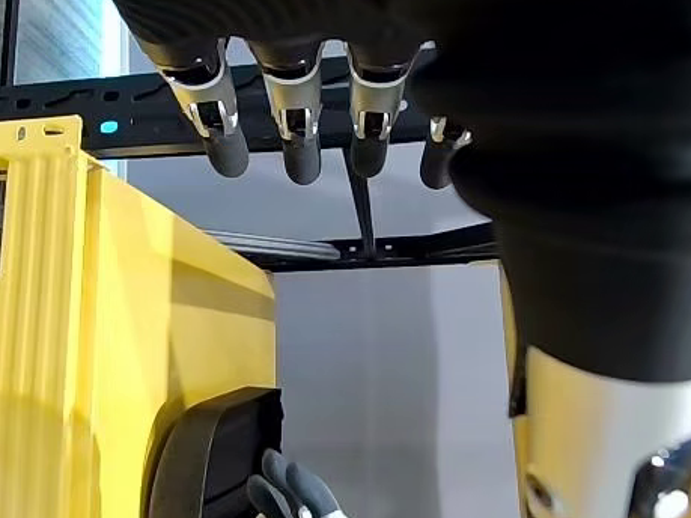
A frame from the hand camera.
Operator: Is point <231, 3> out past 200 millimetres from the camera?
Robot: no
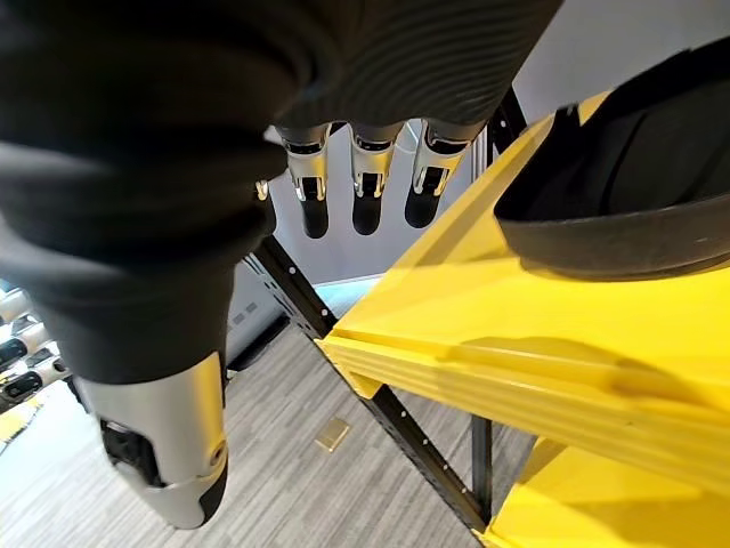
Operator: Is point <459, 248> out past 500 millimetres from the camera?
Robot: no
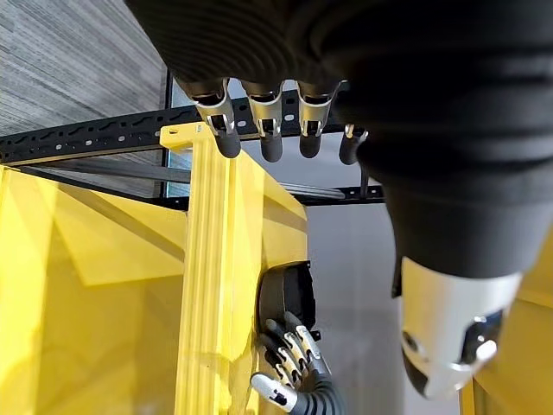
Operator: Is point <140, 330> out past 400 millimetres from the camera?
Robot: yes
